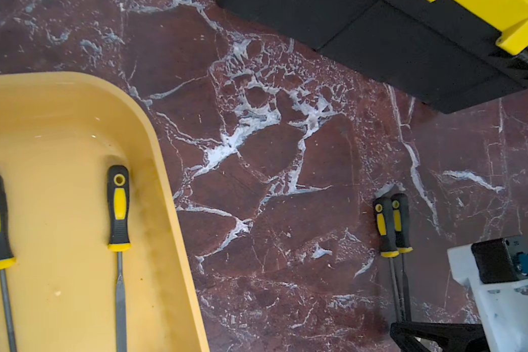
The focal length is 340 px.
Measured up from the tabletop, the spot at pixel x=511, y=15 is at 146 mm.
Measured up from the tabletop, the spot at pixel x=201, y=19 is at 0 mm.
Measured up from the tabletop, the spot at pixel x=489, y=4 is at 144 mm.
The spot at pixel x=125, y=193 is 18 mm above the tabletop.
